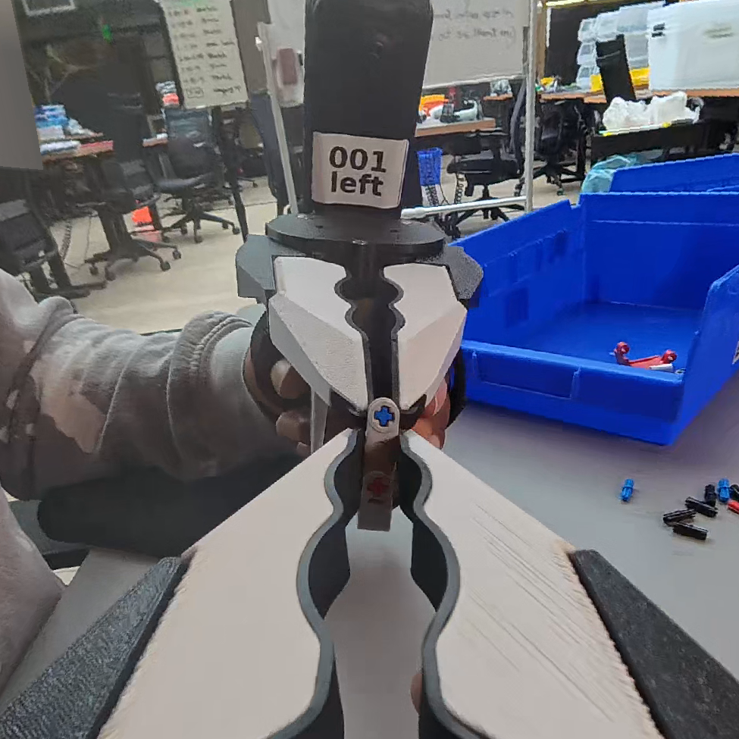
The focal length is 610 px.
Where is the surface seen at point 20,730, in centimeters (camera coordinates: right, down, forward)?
(-4.0, 4.1, 6.3)

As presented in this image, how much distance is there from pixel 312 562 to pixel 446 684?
0.100 ft

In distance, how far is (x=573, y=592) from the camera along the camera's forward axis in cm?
8.3

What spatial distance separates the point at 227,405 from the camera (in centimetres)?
33.6

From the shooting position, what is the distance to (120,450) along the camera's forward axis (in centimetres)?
37.4

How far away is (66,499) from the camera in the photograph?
37.6 cm

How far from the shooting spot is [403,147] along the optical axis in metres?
0.274

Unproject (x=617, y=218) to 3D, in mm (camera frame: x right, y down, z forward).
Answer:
(239, -135, 628)

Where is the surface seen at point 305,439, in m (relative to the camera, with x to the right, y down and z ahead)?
(-0.028, 0.033, 0.264)

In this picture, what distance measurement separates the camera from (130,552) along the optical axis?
1.111ft

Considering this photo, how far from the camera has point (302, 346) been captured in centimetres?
17.9

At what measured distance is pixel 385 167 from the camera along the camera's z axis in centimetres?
28.0

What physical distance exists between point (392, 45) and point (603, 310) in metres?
0.446

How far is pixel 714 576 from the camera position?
0.265 metres
